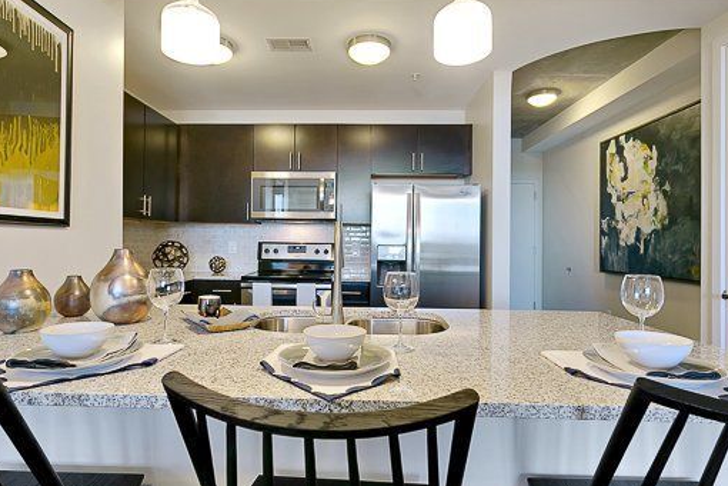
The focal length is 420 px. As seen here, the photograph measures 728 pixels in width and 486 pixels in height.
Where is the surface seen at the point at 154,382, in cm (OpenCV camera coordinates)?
(-42, 28, 84)

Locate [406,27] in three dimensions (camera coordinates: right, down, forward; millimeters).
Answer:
(237, -1224, 2419)

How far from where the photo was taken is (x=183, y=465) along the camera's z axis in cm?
101

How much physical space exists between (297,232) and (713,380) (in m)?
3.47

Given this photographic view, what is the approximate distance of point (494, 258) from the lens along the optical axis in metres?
3.06

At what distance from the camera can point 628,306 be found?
1193 millimetres

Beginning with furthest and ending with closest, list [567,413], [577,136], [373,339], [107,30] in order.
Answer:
[577,136] > [107,30] > [373,339] > [567,413]

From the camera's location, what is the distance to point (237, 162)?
374 cm

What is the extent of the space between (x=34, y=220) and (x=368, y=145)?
2.64 metres

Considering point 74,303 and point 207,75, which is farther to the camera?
point 207,75

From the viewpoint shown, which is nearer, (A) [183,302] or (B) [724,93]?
(B) [724,93]

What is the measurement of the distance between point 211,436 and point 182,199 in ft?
10.2

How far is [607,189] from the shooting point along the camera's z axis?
159 inches

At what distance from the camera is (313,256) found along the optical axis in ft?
13.0

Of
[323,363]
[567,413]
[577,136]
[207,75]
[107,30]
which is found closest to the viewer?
[567,413]

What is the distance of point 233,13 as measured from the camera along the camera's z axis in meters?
2.29

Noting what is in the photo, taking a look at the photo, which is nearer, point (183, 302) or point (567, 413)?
point (567, 413)

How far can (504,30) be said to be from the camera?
244cm

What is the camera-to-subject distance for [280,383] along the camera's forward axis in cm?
85

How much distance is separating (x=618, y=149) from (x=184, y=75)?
3.72m

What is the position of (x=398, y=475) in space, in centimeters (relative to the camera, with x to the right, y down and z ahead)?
(4, 29, 53)

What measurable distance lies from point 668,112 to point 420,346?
3213 mm

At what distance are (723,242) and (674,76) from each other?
1433 millimetres
